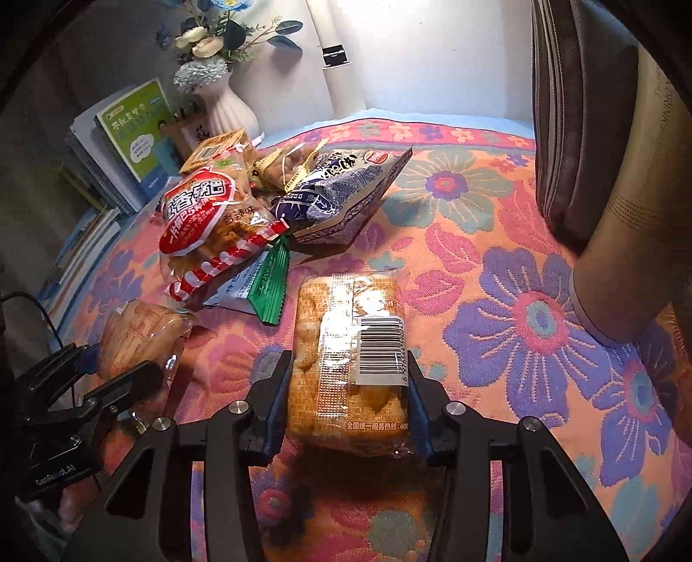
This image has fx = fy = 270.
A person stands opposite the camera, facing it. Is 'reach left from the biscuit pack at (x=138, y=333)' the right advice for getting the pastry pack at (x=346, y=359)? yes
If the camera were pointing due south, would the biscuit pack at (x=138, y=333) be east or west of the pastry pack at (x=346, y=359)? east
